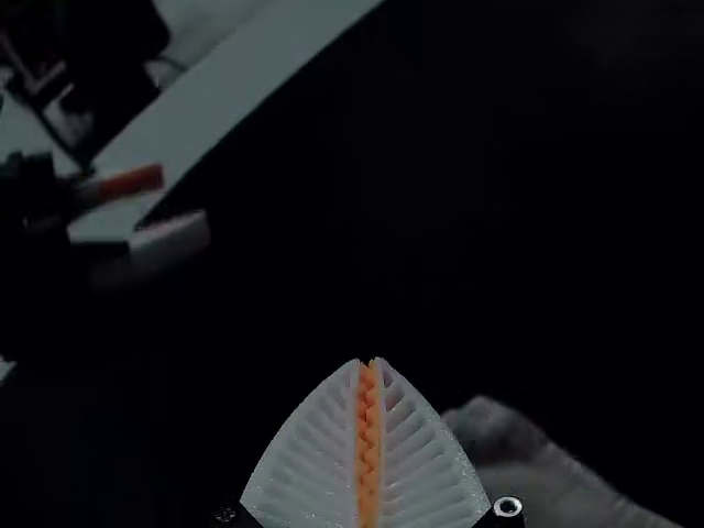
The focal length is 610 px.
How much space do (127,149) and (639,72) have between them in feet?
1.724

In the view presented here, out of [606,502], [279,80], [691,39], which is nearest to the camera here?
[606,502]

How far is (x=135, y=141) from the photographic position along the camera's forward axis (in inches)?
24.42

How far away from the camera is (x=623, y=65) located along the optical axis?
406mm

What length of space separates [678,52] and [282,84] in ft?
1.216

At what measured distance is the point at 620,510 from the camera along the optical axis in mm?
213

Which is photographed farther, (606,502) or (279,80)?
(279,80)

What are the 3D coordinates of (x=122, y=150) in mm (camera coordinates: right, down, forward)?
(-268, -144, 624)

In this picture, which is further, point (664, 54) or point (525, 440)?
point (664, 54)

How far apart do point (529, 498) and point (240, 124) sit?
0.429 meters

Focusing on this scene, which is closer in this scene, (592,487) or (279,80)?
(592,487)

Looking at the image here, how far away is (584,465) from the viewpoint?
23.7 centimetres

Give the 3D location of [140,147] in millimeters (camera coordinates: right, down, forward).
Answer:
(-235, -139, 598)

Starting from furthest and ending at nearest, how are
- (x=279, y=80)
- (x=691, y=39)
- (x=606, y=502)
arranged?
(x=279, y=80), (x=691, y=39), (x=606, y=502)

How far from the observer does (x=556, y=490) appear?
0.235 m

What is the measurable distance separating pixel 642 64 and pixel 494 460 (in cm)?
32.9

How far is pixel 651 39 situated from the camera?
16.21 inches

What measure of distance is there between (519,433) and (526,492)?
2.8cm

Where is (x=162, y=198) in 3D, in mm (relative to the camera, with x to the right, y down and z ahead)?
(-175, -70, 509)

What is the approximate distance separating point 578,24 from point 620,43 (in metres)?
0.056

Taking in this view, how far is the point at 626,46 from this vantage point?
42.0cm

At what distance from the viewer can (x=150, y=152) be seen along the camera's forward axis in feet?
1.904

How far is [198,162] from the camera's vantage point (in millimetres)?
521
